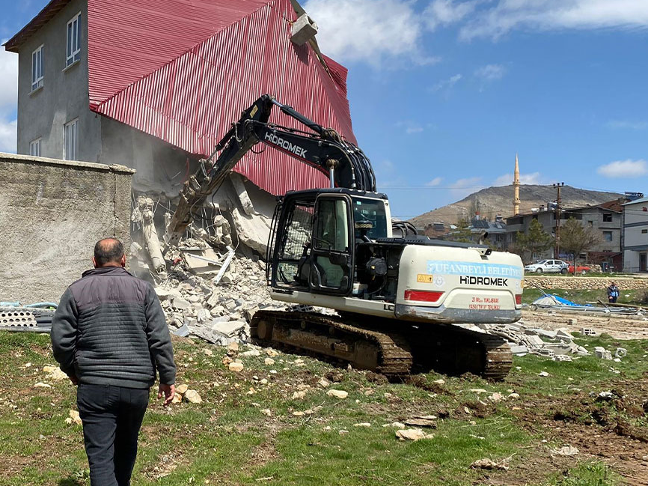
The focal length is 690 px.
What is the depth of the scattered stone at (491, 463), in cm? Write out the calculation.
Endpoints: (470, 464), (508, 466)
Physical size ≈ 30.1 cm
Size in the image = √((508 − 470)² + (466 − 464)²) = 38 px
Depth = focal length × physical size / size in the image = 690 × 30.1 / 38 = 546.6 cm
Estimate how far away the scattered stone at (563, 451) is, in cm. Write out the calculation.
Endpoints: (552, 451), (578, 451)
Physical size ≈ 23.1 cm
Size in the image = 578 − 552 = 26 px
Depth = focal length × physical size / size in the image = 690 × 23.1 / 26 = 613.0 cm
